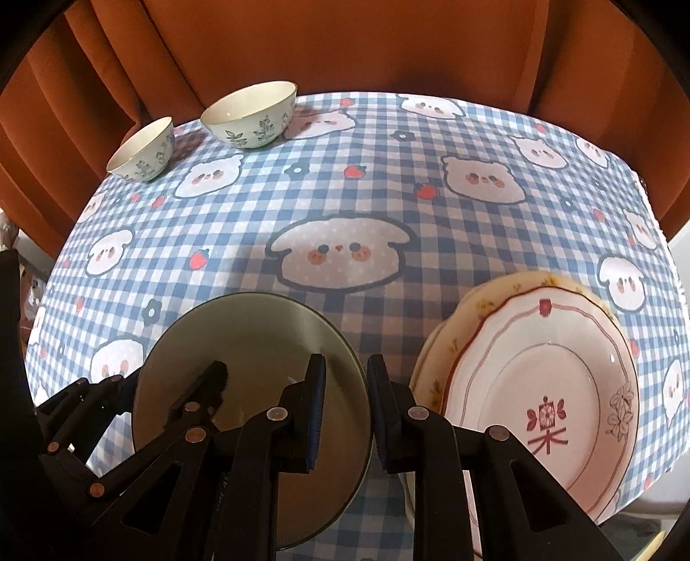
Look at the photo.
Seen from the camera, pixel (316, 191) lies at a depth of 9.9 inches.
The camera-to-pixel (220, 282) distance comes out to 8.5 inches.
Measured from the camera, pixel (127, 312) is 8.4 inches away.
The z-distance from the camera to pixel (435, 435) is 2.6 inches.
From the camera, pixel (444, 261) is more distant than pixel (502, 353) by 2.9 inches.
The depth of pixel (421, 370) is 5.3 inches.
